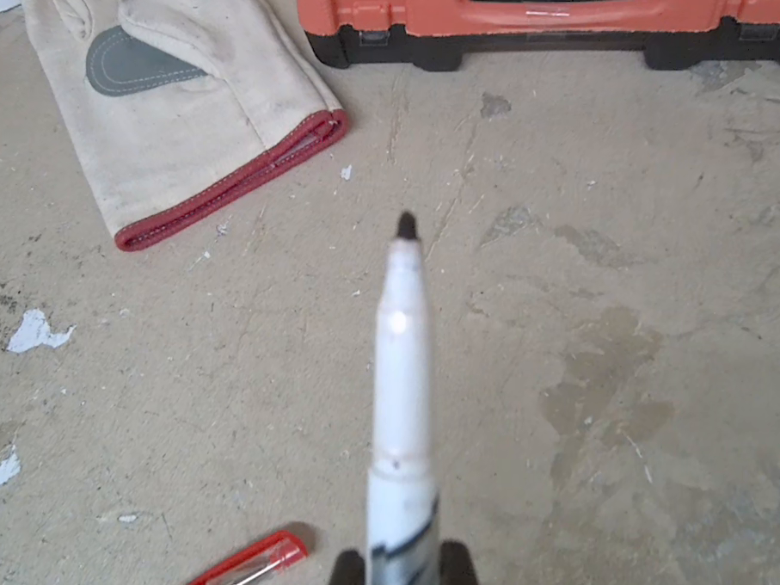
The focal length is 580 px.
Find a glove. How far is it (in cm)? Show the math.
Position in the image: (194, 103)
Endpoints: (65, 123), (267, 9)
Apparent span = √((267 − 65)² + (123 − 9)²) = 232 px
True span ≈ 12.8 cm
Distance = focal length × true span / apparent span = 580 × 12.8 / 232 = 32.0 cm
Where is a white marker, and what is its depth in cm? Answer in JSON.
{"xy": [401, 520], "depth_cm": 7.9}
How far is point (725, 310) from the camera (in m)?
0.23
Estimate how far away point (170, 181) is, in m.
0.29
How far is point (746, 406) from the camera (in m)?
0.21
